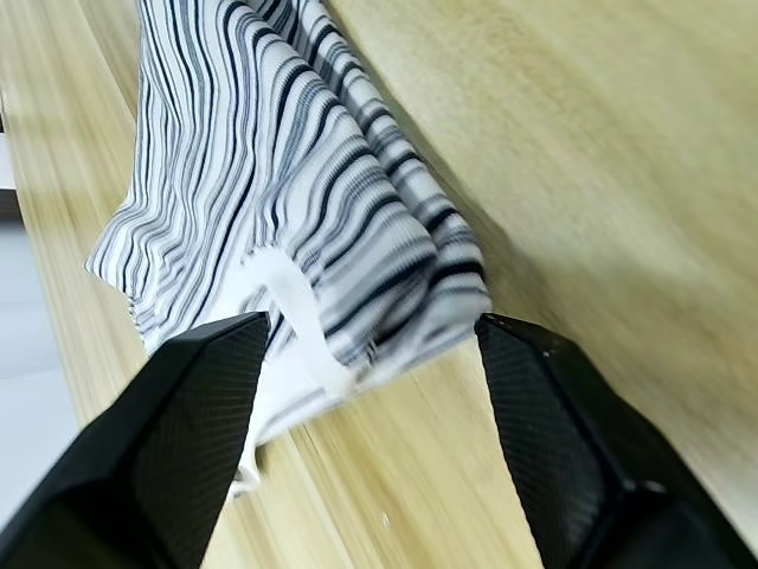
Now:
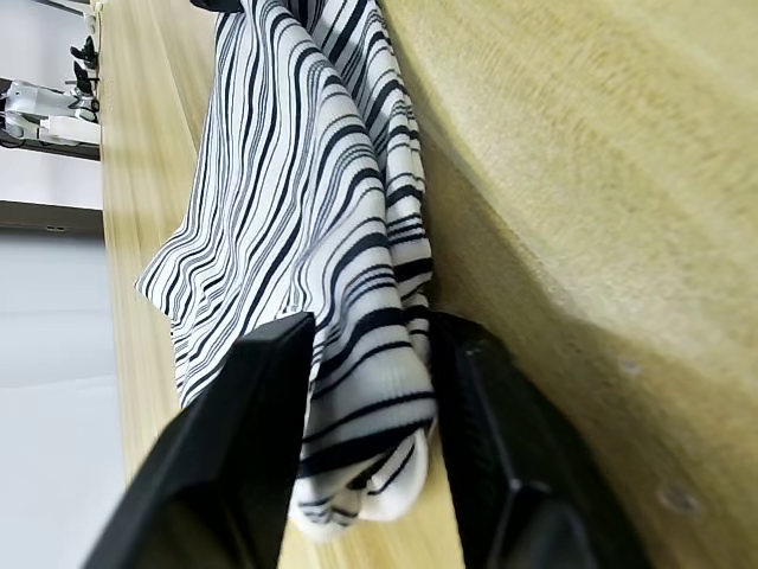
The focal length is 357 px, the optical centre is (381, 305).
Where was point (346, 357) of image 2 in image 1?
moved
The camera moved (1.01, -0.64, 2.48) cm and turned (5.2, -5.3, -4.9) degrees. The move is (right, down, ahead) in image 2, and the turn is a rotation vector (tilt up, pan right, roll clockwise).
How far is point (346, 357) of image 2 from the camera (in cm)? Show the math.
Match in image 1: it moved, so can't triangulate
Depth by eye ≈ 8.4 cm
